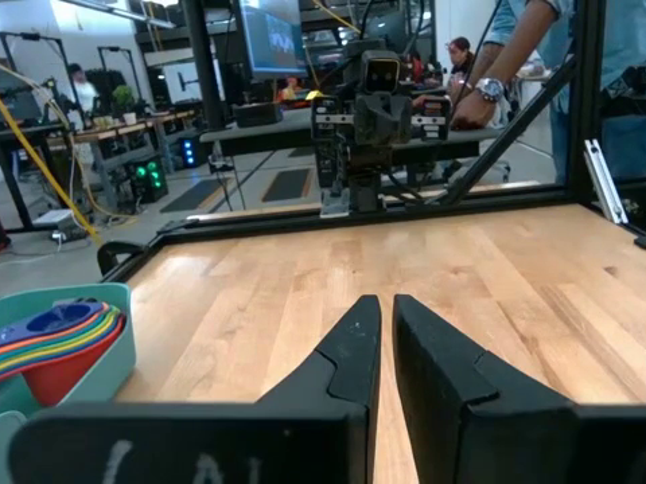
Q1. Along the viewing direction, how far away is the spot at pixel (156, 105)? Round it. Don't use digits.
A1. Five hundred thirty-eight centimetres

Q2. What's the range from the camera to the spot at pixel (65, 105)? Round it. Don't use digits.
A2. Four hundred twenty-four centimetres

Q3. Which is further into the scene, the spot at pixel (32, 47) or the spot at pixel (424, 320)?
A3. The spot at pixel (32, 47)

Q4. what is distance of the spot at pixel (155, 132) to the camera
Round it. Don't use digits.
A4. Five hundred eighteen centimetres

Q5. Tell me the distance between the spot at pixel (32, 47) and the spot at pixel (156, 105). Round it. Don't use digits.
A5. One hundred twenty-eight centimetres

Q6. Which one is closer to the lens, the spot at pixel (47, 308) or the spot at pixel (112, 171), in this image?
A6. The spot at pixel (47, 308)

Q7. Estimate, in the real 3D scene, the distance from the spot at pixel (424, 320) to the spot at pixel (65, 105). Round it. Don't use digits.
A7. Five hundred centimetres

